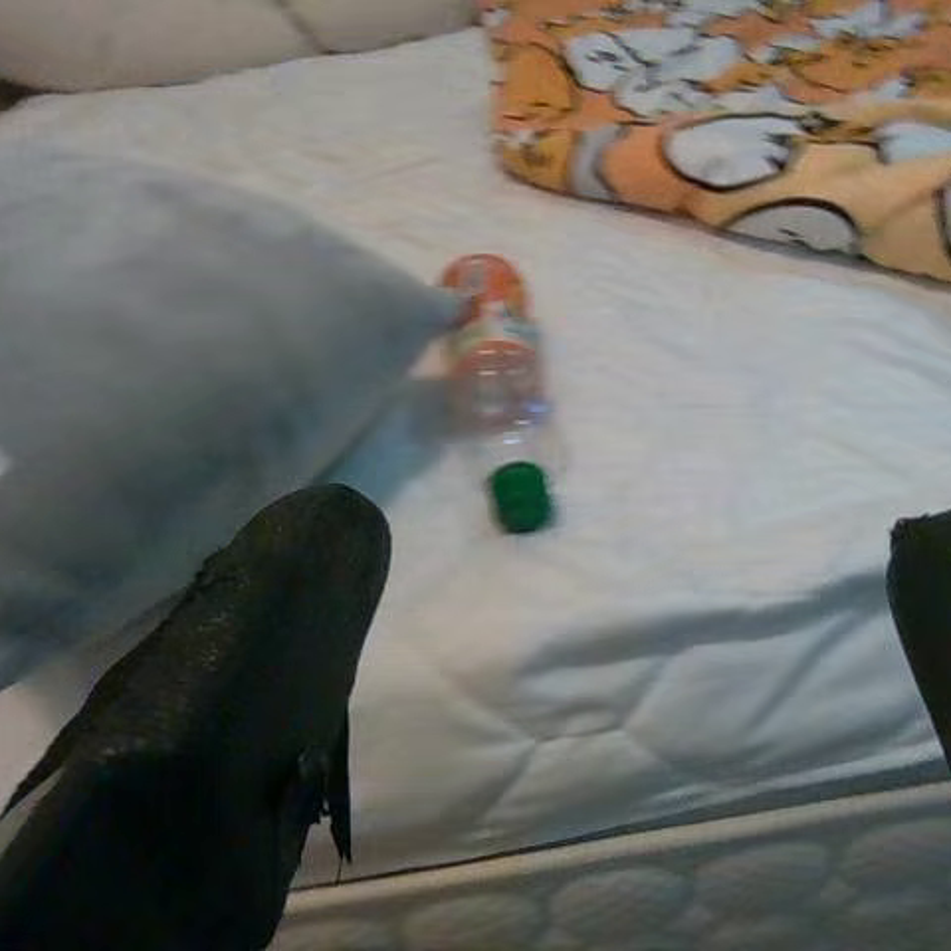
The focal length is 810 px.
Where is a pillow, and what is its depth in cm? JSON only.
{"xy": [163, 347], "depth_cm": 31.0}
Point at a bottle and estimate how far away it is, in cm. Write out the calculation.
Position in the image: (494, 347)
Edge pixels: (454, 399), (543, 388)
Size in the image = sqrt((543 - 454)^2 + (399 - 388)^2) = 90 px
Actual size ≈ 4.9 cm
Depth = focal length * actual size / size in the image = 810 * 4.9 / 90 = 44.1 cm
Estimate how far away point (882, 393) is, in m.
0.43
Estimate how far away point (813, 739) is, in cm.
34.9
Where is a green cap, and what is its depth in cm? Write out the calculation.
Position in the image: (520, 486)
Edge pixels: (513, 462), (528, 532)
Size in the image = sqrt((528 - 513)^2 + (532 - 462)^2) = 72 px
Actual size ≈ 3.4 cm
Depth = focal length * actual size / size in the image = 810 * 3.4 / 72 = 38.2 cm
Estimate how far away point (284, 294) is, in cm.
35.0
